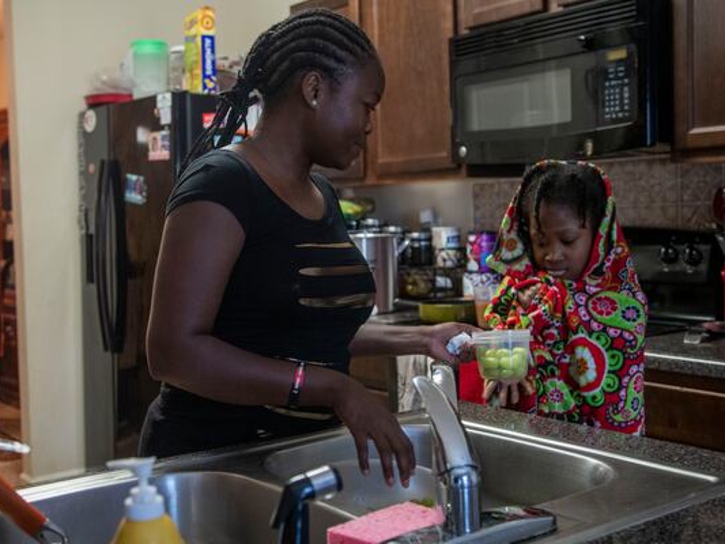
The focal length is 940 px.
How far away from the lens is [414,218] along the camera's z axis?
3.83m

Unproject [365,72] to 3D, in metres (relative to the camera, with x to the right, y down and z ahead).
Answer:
(0.00, -0.29, 1.34)

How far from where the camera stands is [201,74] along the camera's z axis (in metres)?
3.54

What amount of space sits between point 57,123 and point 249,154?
117 inches

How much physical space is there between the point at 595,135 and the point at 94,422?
2.48 m

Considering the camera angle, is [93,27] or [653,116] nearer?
[653,116]

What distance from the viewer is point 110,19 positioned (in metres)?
4.13

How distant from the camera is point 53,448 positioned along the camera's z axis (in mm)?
4036

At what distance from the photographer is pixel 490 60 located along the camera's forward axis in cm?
295

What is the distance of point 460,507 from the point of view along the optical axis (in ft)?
2.86

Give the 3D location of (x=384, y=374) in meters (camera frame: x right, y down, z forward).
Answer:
(0.07, 0.34, 3.07)

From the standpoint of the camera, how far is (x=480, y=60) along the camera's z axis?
2987 millimetres

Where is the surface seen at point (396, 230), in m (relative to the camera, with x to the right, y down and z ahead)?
(0.13, -0.16, 3.60)

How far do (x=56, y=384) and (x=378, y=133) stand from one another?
1.78 metres

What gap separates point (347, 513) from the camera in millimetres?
1074

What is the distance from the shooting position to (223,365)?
1096 mm

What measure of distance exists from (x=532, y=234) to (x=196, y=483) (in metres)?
1.03

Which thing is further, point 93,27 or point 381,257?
point 93,27

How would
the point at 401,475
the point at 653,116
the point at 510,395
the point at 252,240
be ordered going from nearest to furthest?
the point at 401,475
the point at 252,240
the point at 510,395
the point at 653,116

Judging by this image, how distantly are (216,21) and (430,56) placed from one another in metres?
1.59

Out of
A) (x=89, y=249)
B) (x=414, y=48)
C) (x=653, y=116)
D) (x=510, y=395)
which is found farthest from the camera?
(x=89, y=249)

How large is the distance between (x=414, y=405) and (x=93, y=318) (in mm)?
1696

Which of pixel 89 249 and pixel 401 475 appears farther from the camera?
pixel 89 249
